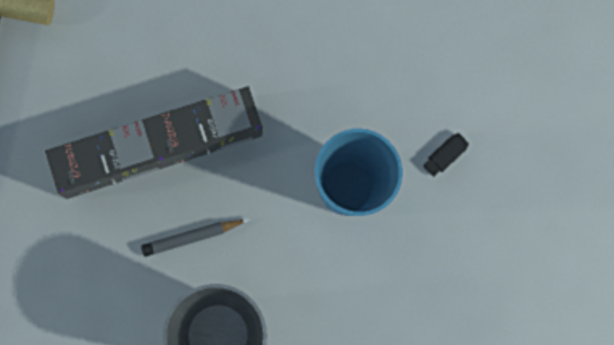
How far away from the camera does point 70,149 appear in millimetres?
893

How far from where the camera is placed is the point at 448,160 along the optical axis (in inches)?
37.23

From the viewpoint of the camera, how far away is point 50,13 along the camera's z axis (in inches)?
37.16

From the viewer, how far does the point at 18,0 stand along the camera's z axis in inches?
36.54

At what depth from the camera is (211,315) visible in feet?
3.024

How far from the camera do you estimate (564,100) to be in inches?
38.25

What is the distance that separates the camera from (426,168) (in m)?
0.948

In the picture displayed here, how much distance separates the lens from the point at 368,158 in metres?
0.914
